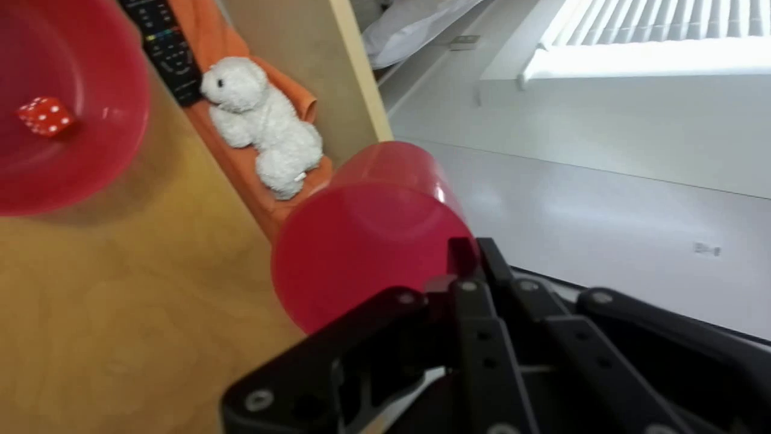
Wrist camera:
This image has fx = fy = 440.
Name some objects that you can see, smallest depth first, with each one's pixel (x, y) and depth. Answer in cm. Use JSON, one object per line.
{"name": "red dice", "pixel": [47, 117], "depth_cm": 22.7}
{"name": "red bowl", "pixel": [87, 55], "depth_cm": 23.8}
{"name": "black remote control", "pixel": [164, 42], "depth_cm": 47.5}
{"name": "white stuffed animal", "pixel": [246, 109], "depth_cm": 51.9}
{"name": "orange cloth", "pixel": [209, 37], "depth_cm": 53.9}
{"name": "white plastic bag", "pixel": [406, 26], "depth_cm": 94.4}
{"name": "white window blind", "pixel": [585, 38], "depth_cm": 128.3}

